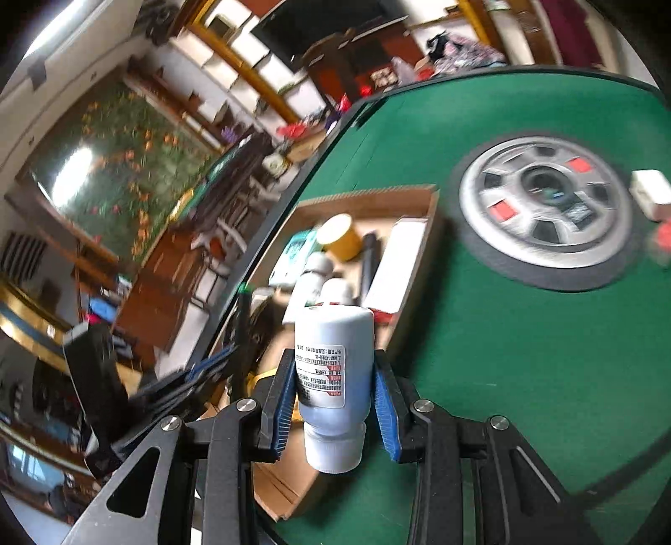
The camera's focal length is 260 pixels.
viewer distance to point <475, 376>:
0.15 m
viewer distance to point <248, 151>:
1.53 m
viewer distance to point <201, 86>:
2.18 m
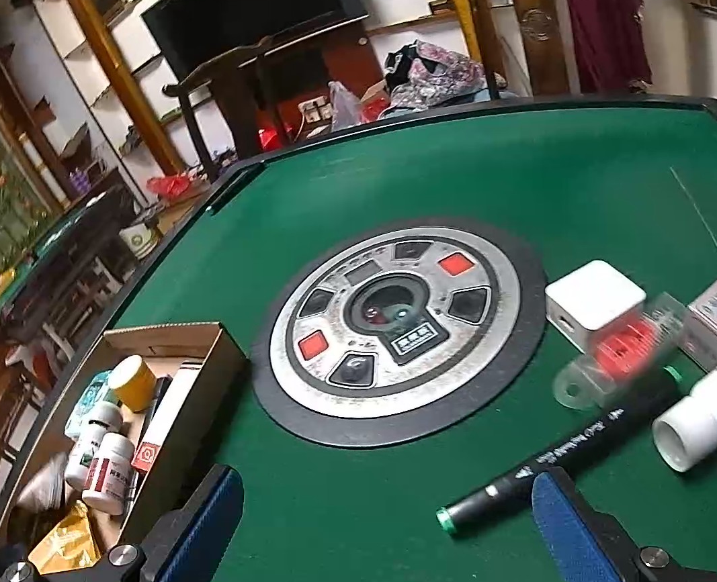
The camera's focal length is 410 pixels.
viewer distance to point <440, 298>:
0.29 m
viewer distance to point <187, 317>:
0.42 m
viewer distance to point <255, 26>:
1.87 m
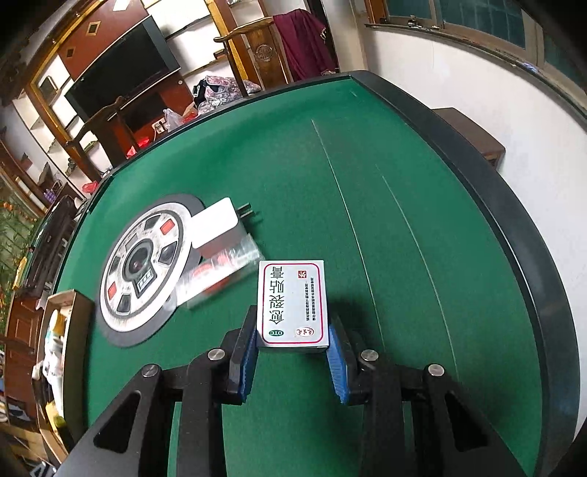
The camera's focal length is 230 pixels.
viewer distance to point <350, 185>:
0.21 m
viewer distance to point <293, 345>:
0.10 m
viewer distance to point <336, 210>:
0.20 m
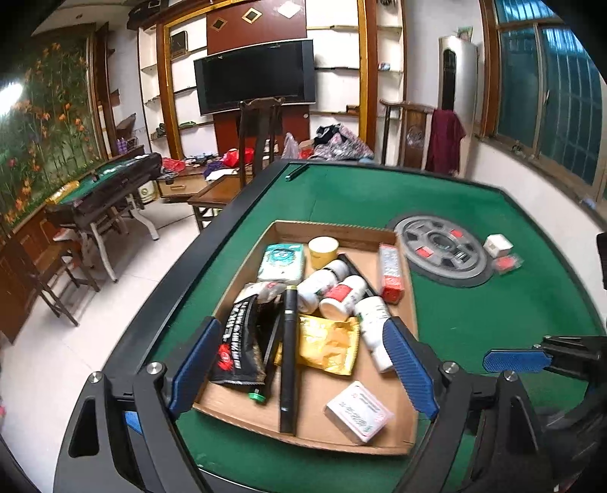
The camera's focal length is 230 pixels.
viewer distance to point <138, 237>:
1.85 m
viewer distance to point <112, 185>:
1.08 m
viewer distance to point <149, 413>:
0.05 m
